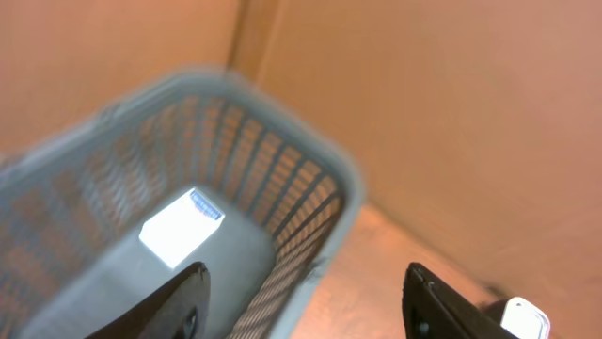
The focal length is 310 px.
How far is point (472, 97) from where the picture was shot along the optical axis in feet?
1.681

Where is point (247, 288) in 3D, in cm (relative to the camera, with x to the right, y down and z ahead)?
(-9.2, 20.0, 51.7)

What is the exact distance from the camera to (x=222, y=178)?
574 millimetres

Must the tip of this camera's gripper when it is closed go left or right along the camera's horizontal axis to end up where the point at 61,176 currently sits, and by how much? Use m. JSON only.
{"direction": "left", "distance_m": 0.251}

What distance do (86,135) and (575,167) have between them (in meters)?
0.694

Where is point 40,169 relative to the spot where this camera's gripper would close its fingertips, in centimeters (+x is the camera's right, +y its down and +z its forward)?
(-24.0, -3.4, 18.4)

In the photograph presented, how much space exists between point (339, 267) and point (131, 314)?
1.970 ft

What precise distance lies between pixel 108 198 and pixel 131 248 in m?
0.112

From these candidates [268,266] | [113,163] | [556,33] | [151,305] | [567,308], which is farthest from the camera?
[567,308]

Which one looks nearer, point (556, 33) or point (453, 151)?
point (556, 33)

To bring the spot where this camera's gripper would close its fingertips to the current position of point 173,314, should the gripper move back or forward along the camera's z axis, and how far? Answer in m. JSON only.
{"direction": "back", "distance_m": 0.023}

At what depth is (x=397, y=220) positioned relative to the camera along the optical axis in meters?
0.754

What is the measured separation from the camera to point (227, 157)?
53.3cm

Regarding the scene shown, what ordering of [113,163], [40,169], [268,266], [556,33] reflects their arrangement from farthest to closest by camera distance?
1. [268,266]
2. [556,33]
3. [113,163]
4. [40,169]

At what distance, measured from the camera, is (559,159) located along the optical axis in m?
0.500

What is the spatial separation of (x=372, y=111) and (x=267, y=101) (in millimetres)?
269

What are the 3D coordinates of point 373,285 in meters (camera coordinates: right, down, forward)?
(0.149, 0.239, 0.634)

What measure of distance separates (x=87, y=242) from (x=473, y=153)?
0.659m

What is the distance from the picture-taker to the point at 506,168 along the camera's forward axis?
0.552 meters

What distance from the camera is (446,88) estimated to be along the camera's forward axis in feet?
1.720

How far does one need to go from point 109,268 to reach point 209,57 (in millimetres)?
464

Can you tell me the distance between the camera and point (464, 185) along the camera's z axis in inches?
24.29

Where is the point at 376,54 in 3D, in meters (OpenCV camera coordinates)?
(0.135, -0.211, 0.552)

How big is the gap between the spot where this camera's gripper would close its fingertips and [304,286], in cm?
19.4

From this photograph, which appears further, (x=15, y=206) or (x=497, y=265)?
(x=497, y=265)

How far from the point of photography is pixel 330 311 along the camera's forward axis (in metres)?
0.572

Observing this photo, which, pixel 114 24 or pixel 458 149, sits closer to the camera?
pixel 114 24
